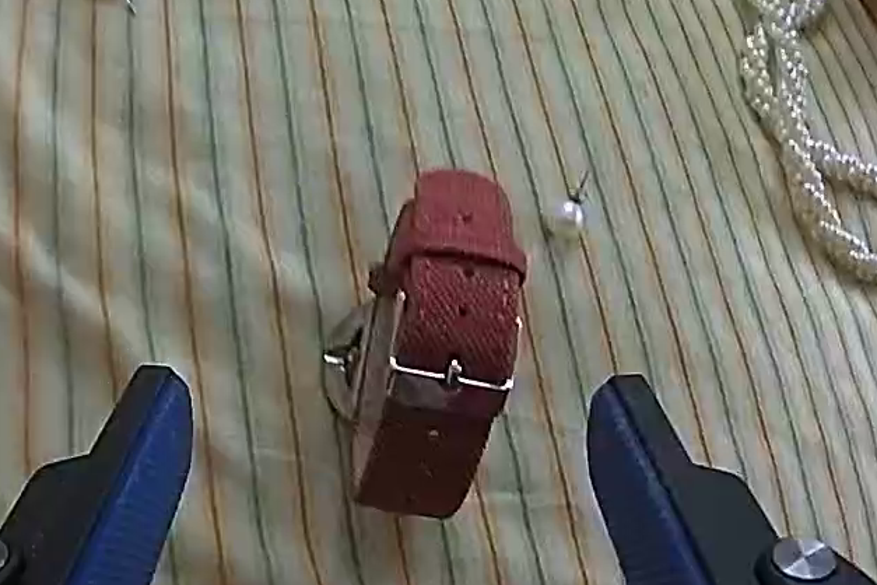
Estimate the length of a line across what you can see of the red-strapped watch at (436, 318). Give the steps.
Actual size ≈ 6.3 cm
Endpoints: (364, 506), (490, 179)
Size in the image = √((490 - 364)² + (506 - 179)²) = 350 px
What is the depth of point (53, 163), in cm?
18.2
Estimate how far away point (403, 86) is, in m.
0.21
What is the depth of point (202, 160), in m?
0.19
